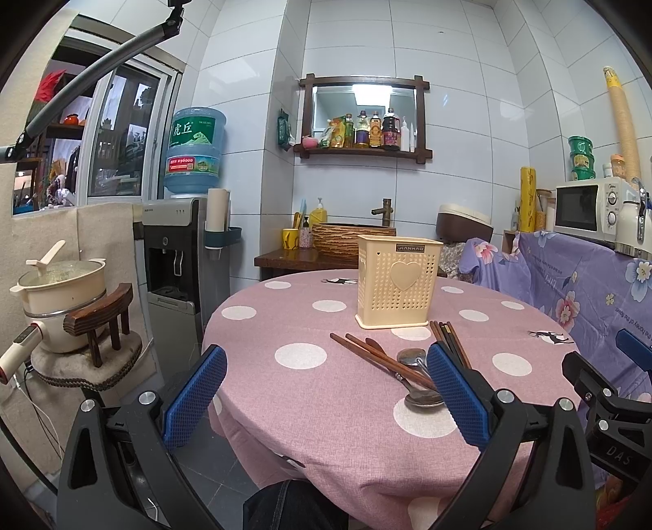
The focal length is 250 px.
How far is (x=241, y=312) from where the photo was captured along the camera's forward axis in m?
0.47

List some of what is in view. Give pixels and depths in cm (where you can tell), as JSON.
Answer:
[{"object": "water dispenser", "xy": [179, 261]}, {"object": "stand", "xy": [51, 365]}, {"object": "sink counter", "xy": [326, 253], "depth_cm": 106.2}]

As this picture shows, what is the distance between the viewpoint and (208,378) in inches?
3.44

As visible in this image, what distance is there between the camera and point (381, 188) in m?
1.31

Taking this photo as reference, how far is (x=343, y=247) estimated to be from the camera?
998 mm

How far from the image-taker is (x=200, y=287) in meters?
0.92

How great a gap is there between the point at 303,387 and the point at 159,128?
1308 mm

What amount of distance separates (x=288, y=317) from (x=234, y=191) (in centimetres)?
84.0

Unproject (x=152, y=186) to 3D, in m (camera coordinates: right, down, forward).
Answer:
(-0.845, -0.420, 0.941)

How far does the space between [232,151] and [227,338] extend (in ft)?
3.24

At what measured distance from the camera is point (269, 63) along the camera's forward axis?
0.88m

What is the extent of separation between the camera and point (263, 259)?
3.369ft

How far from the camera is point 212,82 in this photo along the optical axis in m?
0.95

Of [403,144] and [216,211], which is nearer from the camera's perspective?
[216,211]

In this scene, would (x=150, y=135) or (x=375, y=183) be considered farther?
(x=375, y=183)

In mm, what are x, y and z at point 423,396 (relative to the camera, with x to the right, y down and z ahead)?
(107, 135, 238)

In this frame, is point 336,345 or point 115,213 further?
point 115,213

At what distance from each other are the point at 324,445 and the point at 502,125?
5.743ft
